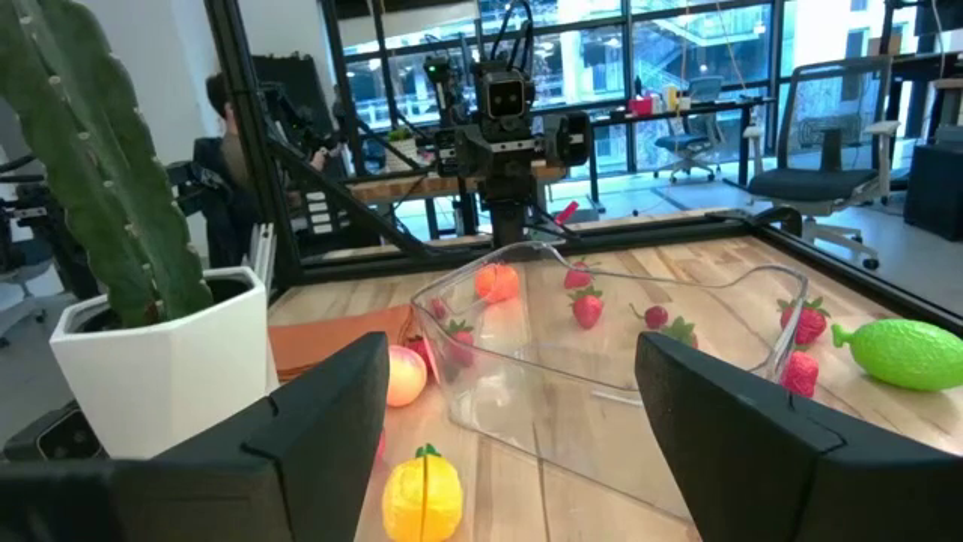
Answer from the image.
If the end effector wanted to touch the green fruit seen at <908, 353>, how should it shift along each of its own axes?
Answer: 304 mm right / 126 mm down / 218 mm forward
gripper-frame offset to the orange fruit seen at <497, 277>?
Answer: 6 mm right / 127 mm down / 371 mm forward
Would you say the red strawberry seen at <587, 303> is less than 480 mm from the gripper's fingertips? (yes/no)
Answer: yes
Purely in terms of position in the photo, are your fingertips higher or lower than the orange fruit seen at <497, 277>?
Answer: lower
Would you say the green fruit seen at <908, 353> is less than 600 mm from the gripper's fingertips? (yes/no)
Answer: yes
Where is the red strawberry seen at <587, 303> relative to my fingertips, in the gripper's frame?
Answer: 91 mm right / 138 mm down / 333 mm forward
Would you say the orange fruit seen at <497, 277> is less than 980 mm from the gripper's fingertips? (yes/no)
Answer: yes
